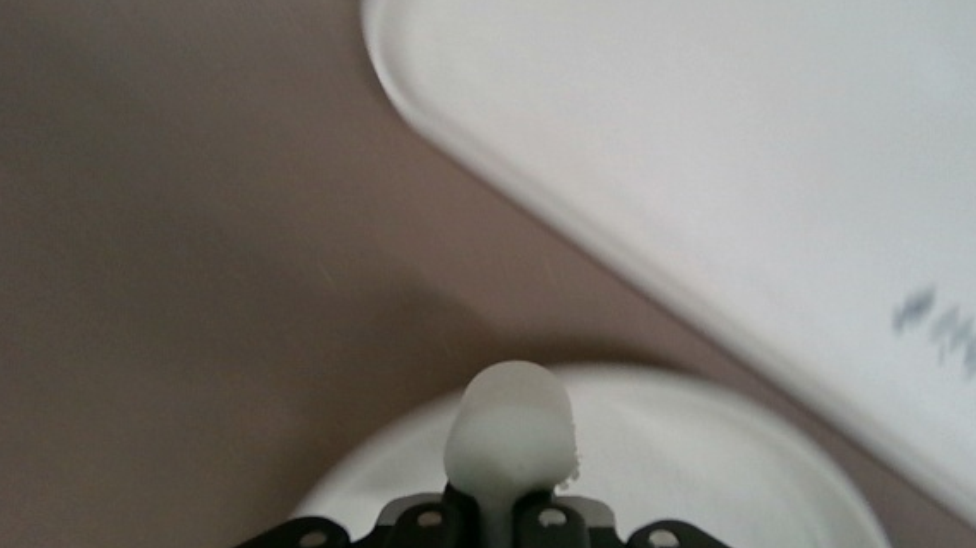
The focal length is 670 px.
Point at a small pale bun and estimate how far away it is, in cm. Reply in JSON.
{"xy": [509, 426], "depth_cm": 12.2}
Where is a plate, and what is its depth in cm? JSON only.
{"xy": [767, 487], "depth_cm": 20.2}
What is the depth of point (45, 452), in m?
0.19
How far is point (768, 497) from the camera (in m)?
0.20
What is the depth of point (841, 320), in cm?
21.1
